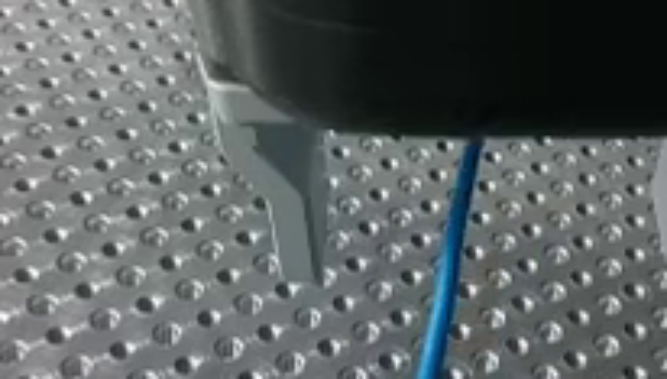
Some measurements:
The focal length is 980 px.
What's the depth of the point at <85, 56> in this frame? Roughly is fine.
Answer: 43 cm
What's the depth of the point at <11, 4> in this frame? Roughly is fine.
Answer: 45 cm
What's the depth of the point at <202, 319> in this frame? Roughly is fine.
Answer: 32 cm
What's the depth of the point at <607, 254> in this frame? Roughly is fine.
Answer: 36 cm
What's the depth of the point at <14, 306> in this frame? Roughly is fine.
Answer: 32 cm
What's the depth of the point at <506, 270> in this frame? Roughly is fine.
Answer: 35 cm
